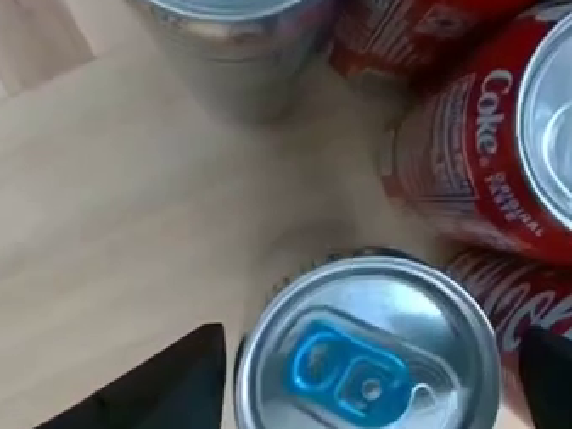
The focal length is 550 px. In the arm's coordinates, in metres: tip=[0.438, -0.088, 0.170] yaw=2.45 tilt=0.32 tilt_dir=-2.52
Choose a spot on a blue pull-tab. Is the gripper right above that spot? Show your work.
Blue pull-tab: pixel (364, 377)
Going straight down, the gripper lands at: (387, 346)
Error right in the picture ≈ -0.005 m
Error up in the picture ≈ -0.005 m
Picture right, in the arm's axes = (cos(yaw), sin(yaw)) = (cos(2.45), sin(2.45)) = (-0.770, 0.638)
Picture up, in the arm's axes = (-sin(yaw), cos(yaw)) = (-0.638, -0.770)
Move = error right * picture right + error up * picture up = -0.005 * (-0.770, 0.638) + (-0.005) * (-0.638, -0.770) = (0.007, 0.001) m
Target = tip + move = (0.438, -0.088) + (0.007, 0.001) = (0.445, -0.087) m
Length of the move = sqrt(0.007^2 + 0.001^2) = 0.007 m
Lined up (within 0.02 m)? 0.007 < 0.02, so yes
